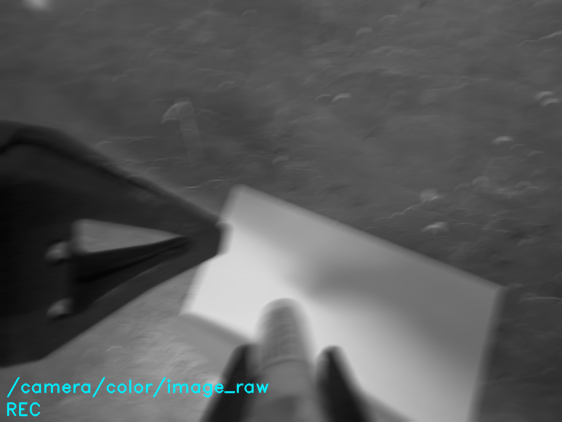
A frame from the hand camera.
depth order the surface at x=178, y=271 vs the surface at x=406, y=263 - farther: the surface at x=406, y=263
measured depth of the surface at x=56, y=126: 27.5 centimeters
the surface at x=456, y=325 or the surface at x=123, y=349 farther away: the surface at x=123, y=349
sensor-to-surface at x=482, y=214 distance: 20.1 centimeters
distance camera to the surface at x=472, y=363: 18.3 centimeters
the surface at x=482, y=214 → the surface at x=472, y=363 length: 10.3 centimeters
